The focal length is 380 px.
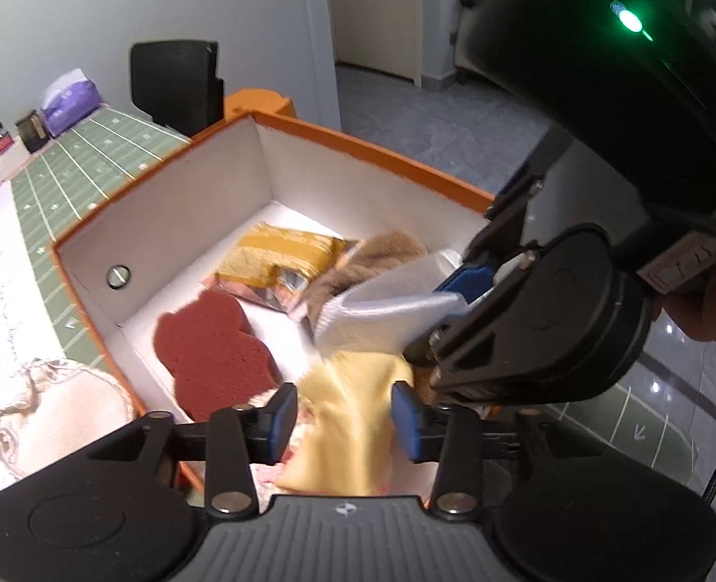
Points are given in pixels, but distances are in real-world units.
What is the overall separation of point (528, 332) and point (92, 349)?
357mm

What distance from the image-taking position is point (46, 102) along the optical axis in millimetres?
608

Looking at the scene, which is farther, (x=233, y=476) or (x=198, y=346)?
(x=198, y=346)

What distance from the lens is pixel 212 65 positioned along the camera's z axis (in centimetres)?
47.3

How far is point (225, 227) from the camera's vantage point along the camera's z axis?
36.1cm

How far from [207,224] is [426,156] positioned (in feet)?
5.057

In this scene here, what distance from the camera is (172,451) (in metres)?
0.082

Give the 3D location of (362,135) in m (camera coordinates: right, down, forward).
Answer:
(0.026, -0.784, 1.830)

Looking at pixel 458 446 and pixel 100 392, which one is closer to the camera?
pixel 458 446

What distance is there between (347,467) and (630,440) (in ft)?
0.740

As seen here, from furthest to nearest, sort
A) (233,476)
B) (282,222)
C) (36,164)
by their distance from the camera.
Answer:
(36,164) > (282,222) > (233,476)

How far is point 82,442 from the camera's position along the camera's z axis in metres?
0.220

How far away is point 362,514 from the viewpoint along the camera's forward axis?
0.057 m

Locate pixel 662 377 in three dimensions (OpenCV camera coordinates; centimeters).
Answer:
(26.2, 7.2, 24.6)

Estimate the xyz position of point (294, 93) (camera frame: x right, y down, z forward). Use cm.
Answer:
(-23.5, -74.4, 130.0)

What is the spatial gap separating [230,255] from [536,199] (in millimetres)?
253

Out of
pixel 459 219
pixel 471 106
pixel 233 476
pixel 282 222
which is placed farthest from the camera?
pixel 471 106

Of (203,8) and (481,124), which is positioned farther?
(481,124)

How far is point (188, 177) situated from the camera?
0.965 feet

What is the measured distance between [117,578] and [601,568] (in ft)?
0.228

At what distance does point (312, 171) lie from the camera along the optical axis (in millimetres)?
322

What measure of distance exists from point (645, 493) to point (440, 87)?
8.353 feet

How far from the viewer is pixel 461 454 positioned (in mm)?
77
